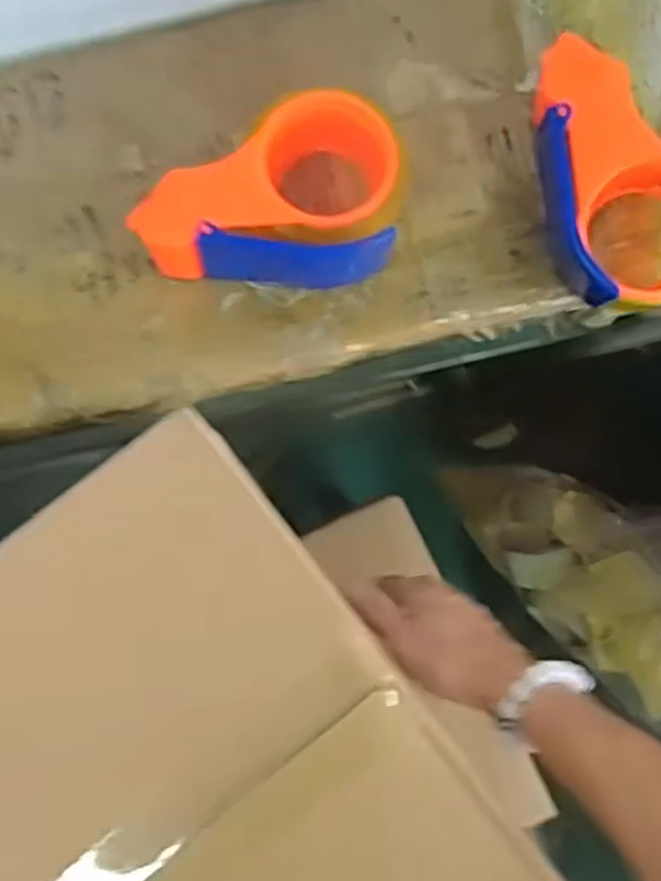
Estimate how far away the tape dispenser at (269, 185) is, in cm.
49.1
